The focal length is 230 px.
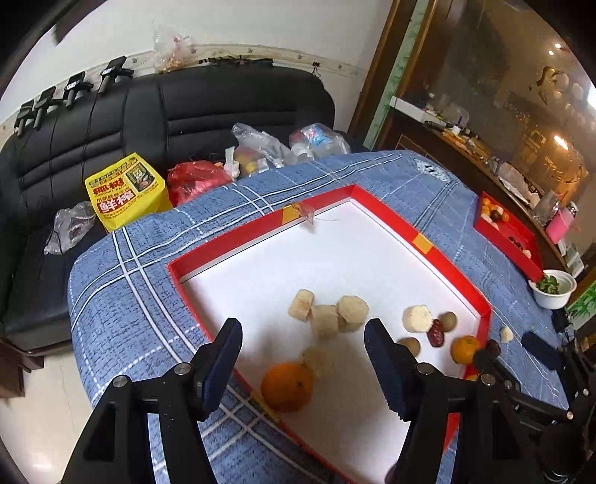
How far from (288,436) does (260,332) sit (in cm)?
8.3

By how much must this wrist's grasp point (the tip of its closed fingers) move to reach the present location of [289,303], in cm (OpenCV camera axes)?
(-0.8, -0.1, 6.3)

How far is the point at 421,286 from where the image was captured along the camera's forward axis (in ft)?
0.805

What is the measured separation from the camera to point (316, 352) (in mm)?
157

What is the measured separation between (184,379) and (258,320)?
0.365 feet

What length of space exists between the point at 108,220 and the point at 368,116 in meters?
1.415

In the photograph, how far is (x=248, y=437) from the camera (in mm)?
120

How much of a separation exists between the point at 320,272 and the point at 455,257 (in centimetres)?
24.6

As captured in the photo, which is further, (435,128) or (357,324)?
(435,128)

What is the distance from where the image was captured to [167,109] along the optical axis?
0.651 meters

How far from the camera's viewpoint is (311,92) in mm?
929

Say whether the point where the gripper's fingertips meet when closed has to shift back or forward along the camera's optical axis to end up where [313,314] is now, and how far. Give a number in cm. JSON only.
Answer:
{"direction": "forward", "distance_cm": 3.5}

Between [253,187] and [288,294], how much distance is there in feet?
0.497

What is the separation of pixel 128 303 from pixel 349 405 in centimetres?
19.1

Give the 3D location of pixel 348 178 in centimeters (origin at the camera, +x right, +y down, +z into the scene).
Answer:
(8.2, -14.3, 35.8)

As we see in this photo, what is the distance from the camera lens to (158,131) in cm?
67.9

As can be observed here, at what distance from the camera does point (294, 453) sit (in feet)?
0.392

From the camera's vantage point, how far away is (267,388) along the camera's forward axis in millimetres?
125

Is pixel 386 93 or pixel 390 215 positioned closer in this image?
pixel 390 215

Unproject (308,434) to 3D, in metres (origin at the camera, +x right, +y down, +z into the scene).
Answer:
(0.006, 0.120, 0.130)

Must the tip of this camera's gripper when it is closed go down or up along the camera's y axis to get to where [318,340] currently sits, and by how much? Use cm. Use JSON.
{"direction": "down", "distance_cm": 2.6}

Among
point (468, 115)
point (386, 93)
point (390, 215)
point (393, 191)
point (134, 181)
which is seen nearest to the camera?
point (390, 215)

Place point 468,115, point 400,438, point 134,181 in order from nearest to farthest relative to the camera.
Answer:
point 400,438
point 134,181
point 468,115

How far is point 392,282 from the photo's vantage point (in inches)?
9.35

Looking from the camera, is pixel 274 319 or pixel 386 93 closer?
pixel 274 319

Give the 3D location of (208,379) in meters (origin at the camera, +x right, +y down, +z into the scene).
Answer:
(-0.032, 0.040, 0.069)

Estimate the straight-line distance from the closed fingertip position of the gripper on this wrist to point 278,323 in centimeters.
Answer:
5.3
